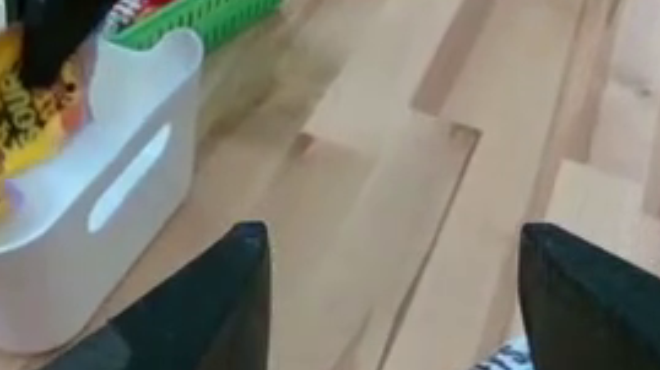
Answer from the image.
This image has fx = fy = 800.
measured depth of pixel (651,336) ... 0.074m
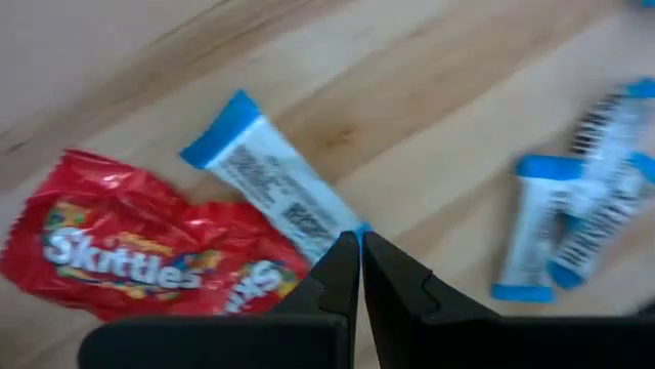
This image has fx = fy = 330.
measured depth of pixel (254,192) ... 0.133m
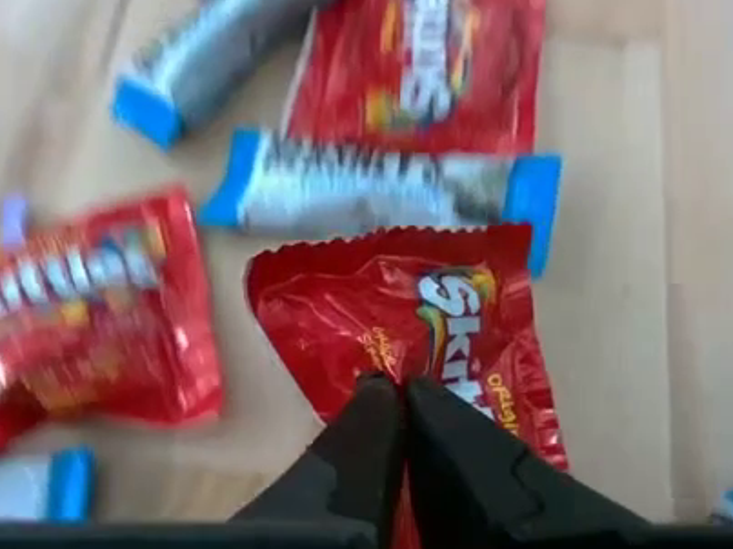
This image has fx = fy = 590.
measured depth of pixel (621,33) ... 0.185m
